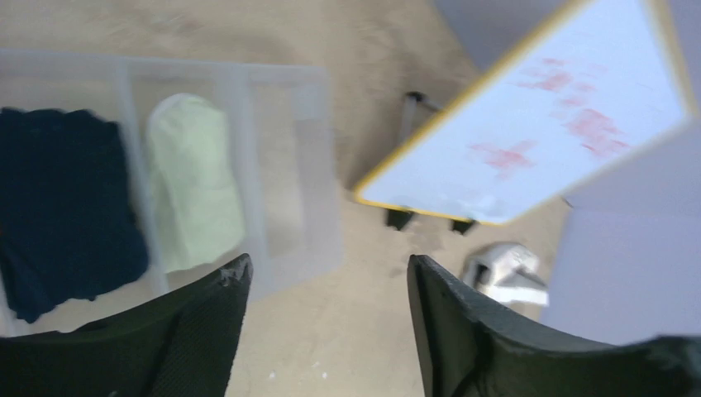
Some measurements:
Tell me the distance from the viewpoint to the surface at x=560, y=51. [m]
0.260 m.
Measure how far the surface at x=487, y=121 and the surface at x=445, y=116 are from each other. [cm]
4.8 cm.
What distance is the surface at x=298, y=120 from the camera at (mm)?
338 mm.
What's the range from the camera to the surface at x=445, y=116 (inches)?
11.4 in.
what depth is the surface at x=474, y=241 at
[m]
0.592 m.
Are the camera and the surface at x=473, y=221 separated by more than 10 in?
Yes.
